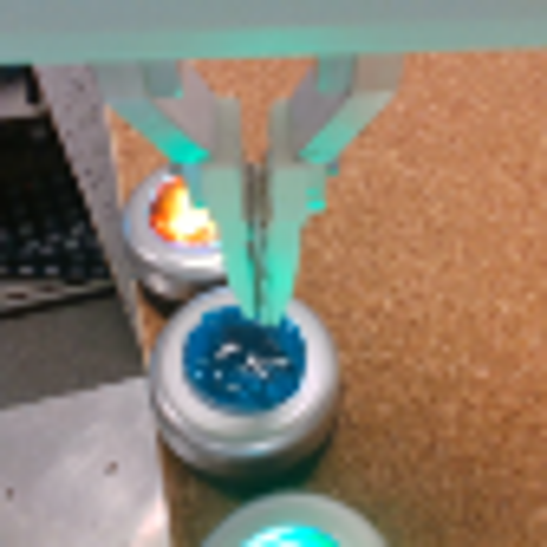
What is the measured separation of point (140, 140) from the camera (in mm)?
364

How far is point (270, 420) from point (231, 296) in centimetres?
5.1

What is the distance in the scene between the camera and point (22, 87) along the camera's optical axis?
1577 millimetres

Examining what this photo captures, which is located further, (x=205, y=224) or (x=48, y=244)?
(x=48, y=244)

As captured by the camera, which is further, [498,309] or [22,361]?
[22,361]

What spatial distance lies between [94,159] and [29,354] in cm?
80.3

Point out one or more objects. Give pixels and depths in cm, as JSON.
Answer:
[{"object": "blue light", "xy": [250, 361], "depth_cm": 23.2}, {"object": "orange dome", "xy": [179, 224], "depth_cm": 27.5}]

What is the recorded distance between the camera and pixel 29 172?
69.95 inches

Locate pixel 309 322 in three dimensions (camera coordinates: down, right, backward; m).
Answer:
(0.017, 0.010, -0.243)

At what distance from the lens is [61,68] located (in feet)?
3.289

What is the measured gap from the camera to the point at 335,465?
0.253m

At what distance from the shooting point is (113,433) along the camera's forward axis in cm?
74.6

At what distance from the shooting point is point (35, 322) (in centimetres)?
183.1

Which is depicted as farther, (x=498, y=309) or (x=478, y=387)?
(x=498, y=309)

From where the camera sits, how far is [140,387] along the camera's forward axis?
0.777 m

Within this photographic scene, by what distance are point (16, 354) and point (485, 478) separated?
5.594 ft

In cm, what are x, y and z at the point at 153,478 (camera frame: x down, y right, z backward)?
(21.2, -13.1, -71.4)

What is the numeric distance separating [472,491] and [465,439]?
0.019m
